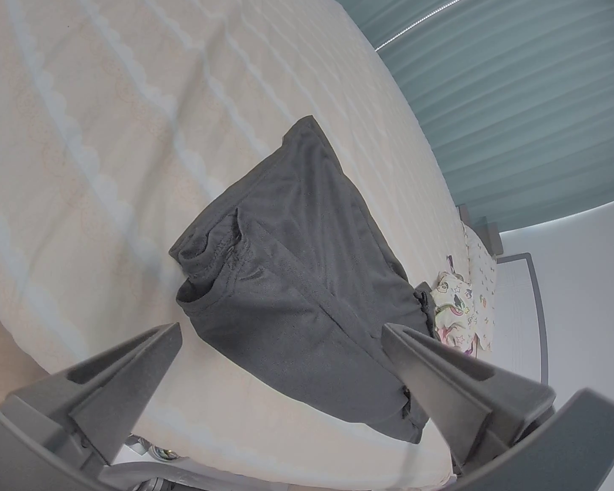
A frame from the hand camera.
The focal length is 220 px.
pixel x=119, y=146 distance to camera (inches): 4
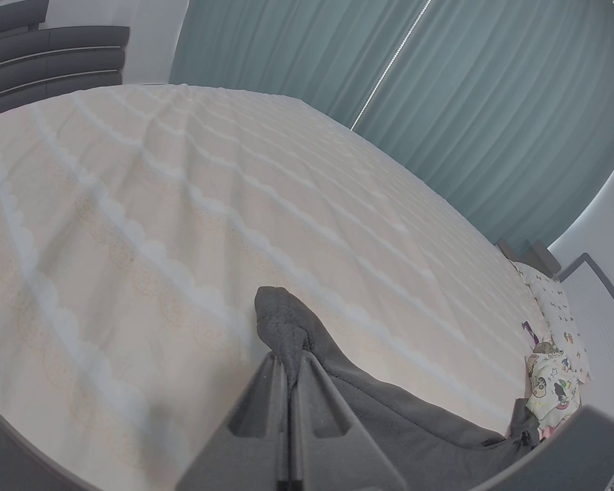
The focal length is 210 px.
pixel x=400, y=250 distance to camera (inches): 13
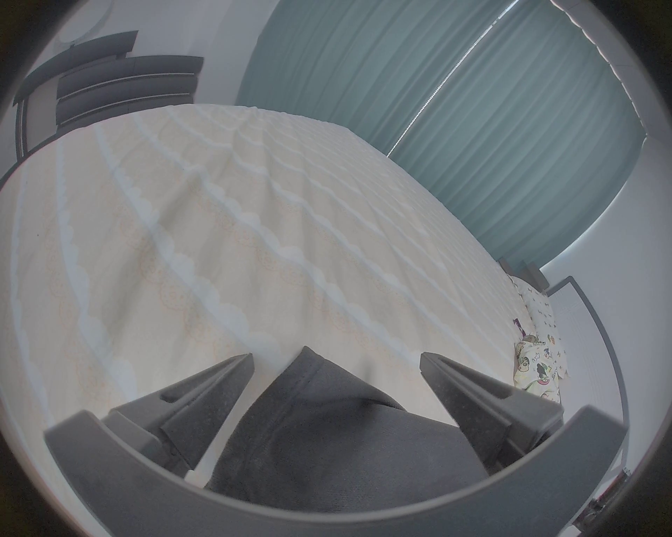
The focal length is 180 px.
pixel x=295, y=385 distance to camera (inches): 4
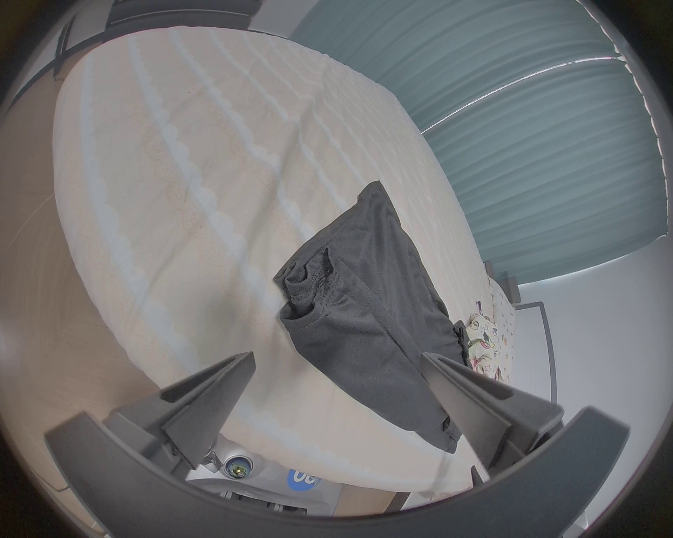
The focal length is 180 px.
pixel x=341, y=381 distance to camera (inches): 6
